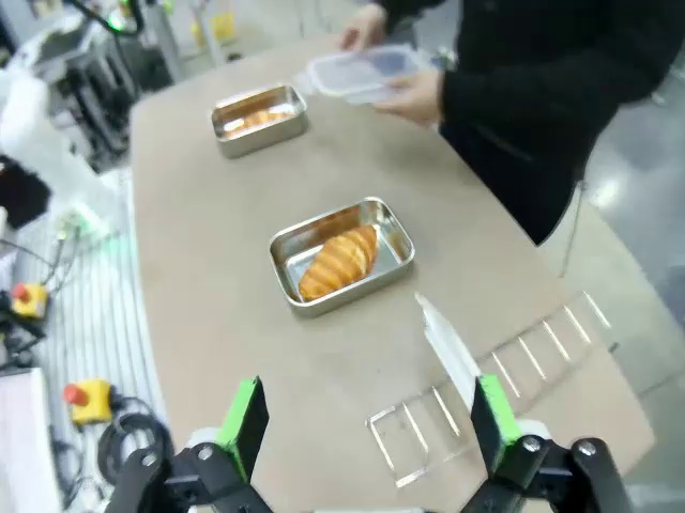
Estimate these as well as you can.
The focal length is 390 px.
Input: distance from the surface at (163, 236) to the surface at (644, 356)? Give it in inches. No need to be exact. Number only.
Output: 63
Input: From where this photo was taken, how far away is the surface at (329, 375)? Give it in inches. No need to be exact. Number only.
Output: 19
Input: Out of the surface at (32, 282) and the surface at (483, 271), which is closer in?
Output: surface at (483, 271)
